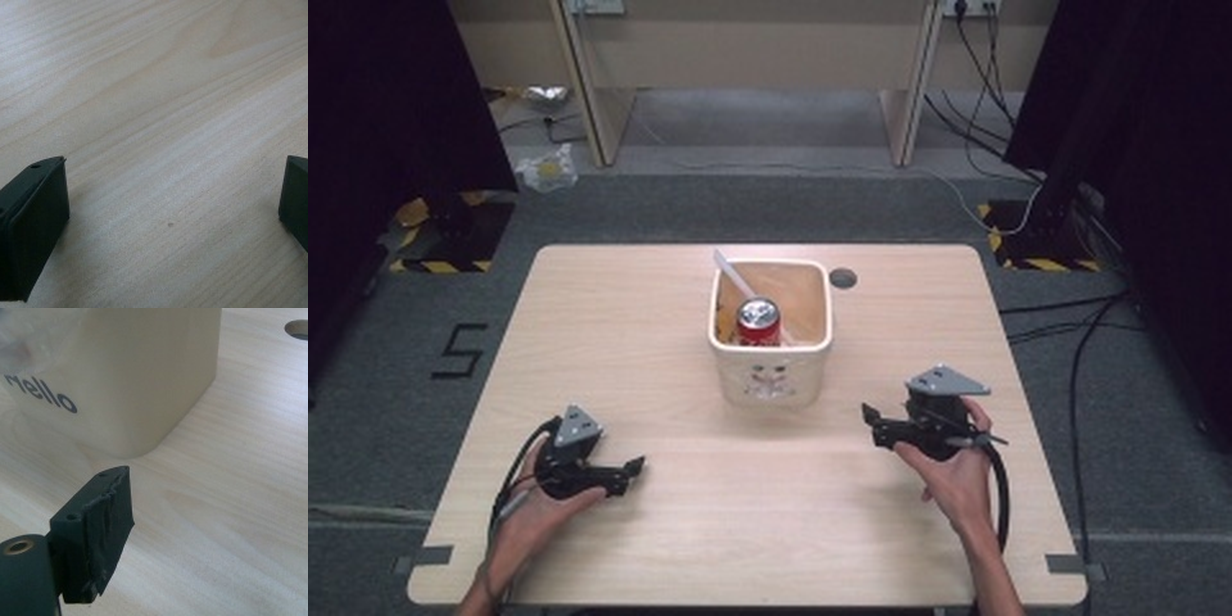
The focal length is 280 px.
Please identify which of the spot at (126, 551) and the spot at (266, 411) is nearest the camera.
spot at (126, 551)
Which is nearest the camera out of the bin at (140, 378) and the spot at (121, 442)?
bin at (140, 378)
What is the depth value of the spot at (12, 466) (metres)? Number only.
0.224
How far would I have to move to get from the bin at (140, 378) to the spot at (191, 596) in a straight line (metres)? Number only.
0.126
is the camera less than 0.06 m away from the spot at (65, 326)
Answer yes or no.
No.
